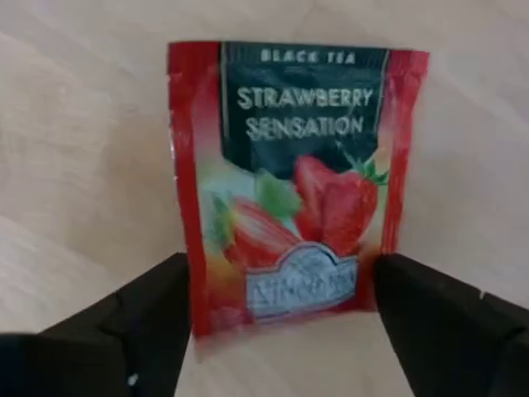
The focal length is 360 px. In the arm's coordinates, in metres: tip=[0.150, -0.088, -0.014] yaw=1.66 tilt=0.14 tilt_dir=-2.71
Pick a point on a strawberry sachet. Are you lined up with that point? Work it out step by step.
Strawberry sachet: at (294, 175)
Going straight down, the gripper lands at: (285, 259)
Offset right in the picture ≈ 0.001 m
Offset up in the picture ≈ 0.029 m
Picture right, in the arm's axes = (cos(yaw), sin(yaw)) = (cos(1.66), sin(1.66)) = (-0.089, 0.996)
Picture up, in the arm's axes = (-sin(yaw), cos(yaw)) = (-0.996, -0.089)
Move = offset right × picture right + offset up × picture up = 0.001 × (-0.089, 0.996) + 0.029 × (-0.996, -0.089) = (-0.029, -0.002) m
Target = tip + move = (0.150, -0.088) + (-0.029, -0.002) = (0.121, -0.090) m
Distance to move = √((-0.029)² + (-0.002)²) = 0.029 m
Lined up (within 0.02 m)? 0.029 ≥ 0.02, so no
